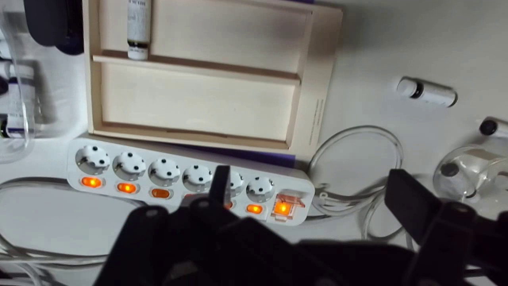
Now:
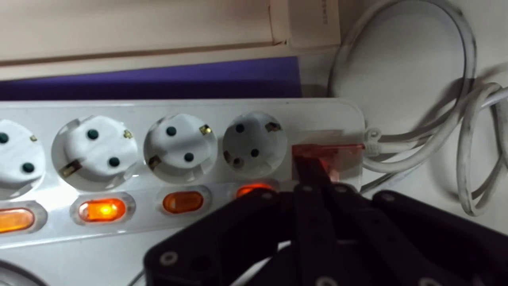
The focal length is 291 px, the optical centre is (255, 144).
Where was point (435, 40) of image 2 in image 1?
[379, 153]
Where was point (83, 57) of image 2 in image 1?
[200, 131]
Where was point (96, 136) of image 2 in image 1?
[197, 168]
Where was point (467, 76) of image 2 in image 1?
hidden
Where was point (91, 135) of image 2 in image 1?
[195, 167]
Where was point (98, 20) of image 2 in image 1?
[210, 118]
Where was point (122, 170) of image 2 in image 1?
[203, 183]
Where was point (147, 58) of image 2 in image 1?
[226, 144]
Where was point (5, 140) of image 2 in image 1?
[164, 162]
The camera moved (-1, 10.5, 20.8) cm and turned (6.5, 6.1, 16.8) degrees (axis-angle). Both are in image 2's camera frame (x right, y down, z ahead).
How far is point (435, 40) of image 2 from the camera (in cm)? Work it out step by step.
Match in image 1: (379, 153)
Lens distortion: small
Corrected for the turn = (379, 153) rotated by (-6.5, -6.1, -16.8) degrees = (347, 154)
Parallax in y = 154 - 40 = 114 px
Pixels from centre = 154 - 144 = 10 px
Depth = (focal length * move down - pixels from centre * move ahead) / parallax = (291 * 10.5 - 10 * 20.8) / 114 = (3055.5 - 208) / 114 = 2847.5 / 114 = 25.0 cm
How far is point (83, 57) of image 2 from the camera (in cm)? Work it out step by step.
Match in image 1: (200, 131)
Lens distortion: small
Corrected for the turn = (200, 131) rotated by (-6.5, -6.1, -16.8) degrees = (171, 185)
Parallax in y = 185 - 57 = 128 px
Pixels from centre = 185 - 144 = 41 px
Depth = (focal length * move down - pixels from centre * move ahead) / parallax = (291 * 10.5 - 41 * 20.8) / 128 = (3055.5 - 852.8) / 128 = 2202.7 / 128 = 17.2 cm
